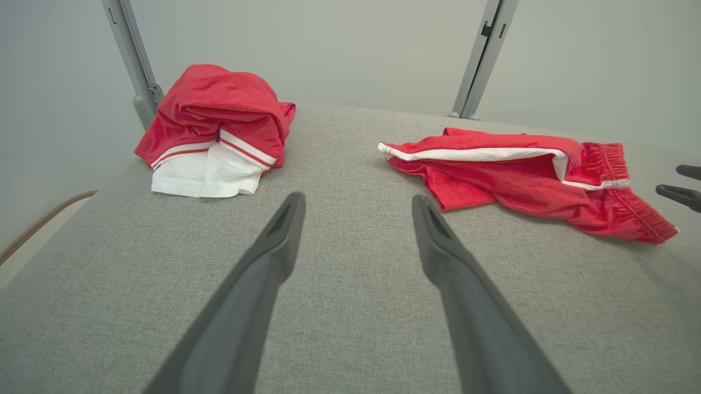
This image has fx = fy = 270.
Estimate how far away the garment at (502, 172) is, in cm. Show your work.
True size ≈ 27.9 cm
Edges: (385, 154), (633, 193)
Apparent size = √((633 − 385)² + (193 − 154)²) = 251 px
Depth = focal length × true size ÷ apparent size = 270 × 27.9 ÷ 251 = 30.0 cm
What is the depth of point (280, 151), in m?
0.303
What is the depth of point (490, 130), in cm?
46.7
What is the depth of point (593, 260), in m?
0.263
